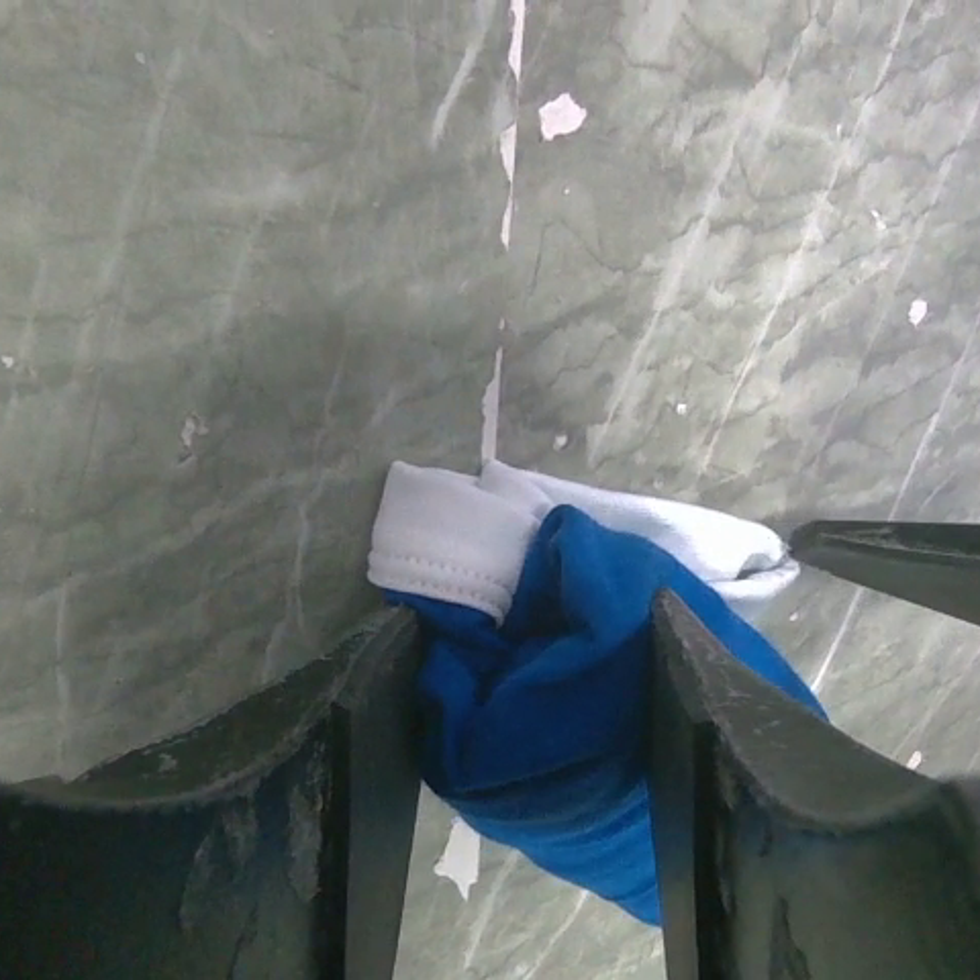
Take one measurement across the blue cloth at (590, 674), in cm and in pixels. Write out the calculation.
Real size ~ 5.5 cm
Edges: (472, 824), (679, 563)
Size in the image = sqrt((679 - 472)**2 + (824 - 563)**2) = 333 px
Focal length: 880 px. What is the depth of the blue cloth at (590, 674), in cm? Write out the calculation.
Depth = focal length * real size / size in the image = 880 * 5.5 / 333 = 14.5 cm
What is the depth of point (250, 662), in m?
0.137
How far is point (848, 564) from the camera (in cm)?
18.4
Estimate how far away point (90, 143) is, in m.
0.102
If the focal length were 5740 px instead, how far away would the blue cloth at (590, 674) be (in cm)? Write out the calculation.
Depth = focal length * real size / size in the image = 5740 * 5.5 / 333 = 94.8 cm
